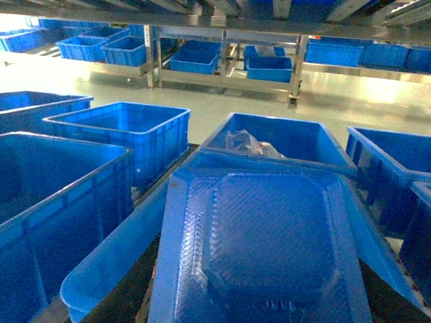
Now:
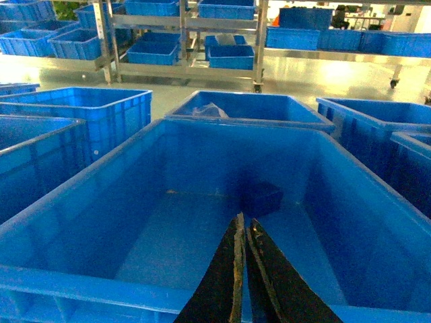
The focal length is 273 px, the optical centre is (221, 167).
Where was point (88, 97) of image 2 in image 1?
[133, 112]
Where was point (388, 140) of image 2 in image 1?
[408, 189]
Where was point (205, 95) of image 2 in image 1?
[238, 119]
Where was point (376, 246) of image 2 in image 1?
hidden
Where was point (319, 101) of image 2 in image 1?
[350, 132]
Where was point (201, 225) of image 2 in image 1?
hidden
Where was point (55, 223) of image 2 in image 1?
[114, 259]
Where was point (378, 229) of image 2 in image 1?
hidden
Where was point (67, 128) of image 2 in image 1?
[119, 158]
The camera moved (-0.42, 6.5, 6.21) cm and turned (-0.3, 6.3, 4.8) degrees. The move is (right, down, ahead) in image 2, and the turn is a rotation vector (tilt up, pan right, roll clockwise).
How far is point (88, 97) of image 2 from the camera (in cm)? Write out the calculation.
In image 1: (133, 112)
Lens distortion: small
Corrected for the turn = (133, 112) rotated by (0.3, -6.3, -4.8) degrees = (94, 117)
Disparity in y = 117 - 97 = 20 px
Pixels from centre = 117 - 167 = -50 px
Depth = (focal length * move down - pixels from centre * move ahead) / disparity = (273 * 6.5 - (-50) * 6.21) / 20 = (1774.5 - (-310.5)) / 20 = 2085 / 20 = 104.2 cm
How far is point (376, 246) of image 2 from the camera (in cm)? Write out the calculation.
In image 1: hidden, so can't triangulate
Estimated depth ~ 28.0 cm
